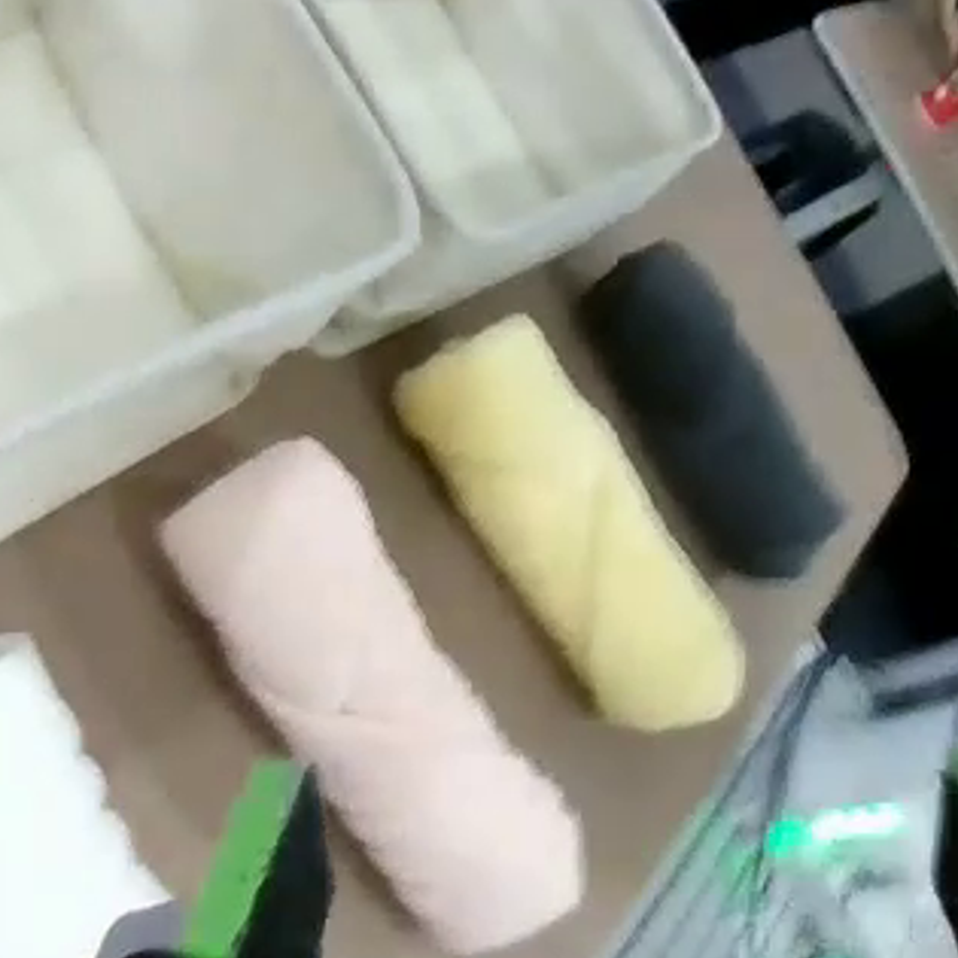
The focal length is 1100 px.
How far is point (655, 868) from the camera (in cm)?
56.5
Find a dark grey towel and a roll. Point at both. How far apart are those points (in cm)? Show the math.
Dark grey towel: at (716, 427), depth ~ 65.2 cm
Roll: at (533, 463), depth ~ 51.0 cm
Gap in the image plane ~ 10.1 cm
Depth gap = 65.2 - 51.0 = 14.2 cm
Total distance = sqrt(gap in the image plane**2 + depth gap**2) = sqrt(10.1**2 + 14.2**2) = 17.4 cm
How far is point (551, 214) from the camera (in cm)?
48.8
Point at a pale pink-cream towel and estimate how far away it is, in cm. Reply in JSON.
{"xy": [275, 548], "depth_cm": 38.4}
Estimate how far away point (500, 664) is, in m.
0.532
